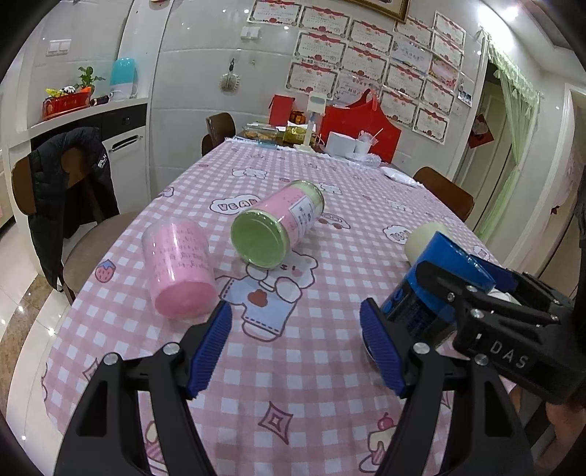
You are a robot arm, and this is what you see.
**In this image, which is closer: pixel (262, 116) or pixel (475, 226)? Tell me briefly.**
Closer: pixel (262, 116)

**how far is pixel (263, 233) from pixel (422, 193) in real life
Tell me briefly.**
About 77 centimeters, straight-line.

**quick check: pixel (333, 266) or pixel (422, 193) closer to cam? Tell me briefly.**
It looks like pixel (333, 266) is nearer.

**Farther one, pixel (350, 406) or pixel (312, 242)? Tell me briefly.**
Probably pixel (312, 242).

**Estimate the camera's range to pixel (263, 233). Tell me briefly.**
Close to 22 centimeters.

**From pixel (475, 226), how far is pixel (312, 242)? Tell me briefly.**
It's about 242 centimeters.

